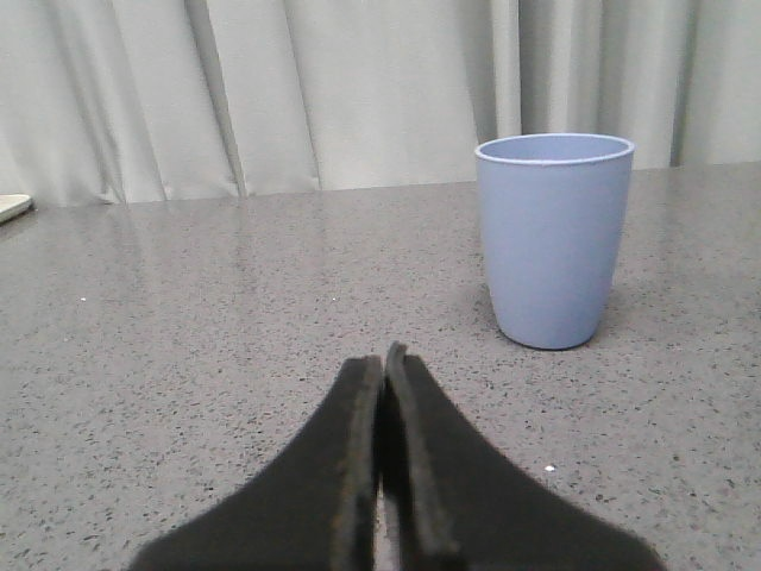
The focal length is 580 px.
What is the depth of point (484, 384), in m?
0.29
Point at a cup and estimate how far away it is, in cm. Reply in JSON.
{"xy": [553, 189], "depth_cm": 26.8}
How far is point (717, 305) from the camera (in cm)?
35.0
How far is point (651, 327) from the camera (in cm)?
33.0
